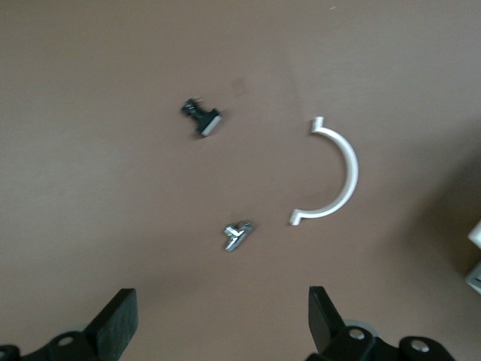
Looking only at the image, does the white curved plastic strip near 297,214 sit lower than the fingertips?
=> no
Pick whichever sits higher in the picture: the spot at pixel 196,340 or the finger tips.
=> the finger tips
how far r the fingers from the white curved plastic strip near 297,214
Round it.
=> 37cm
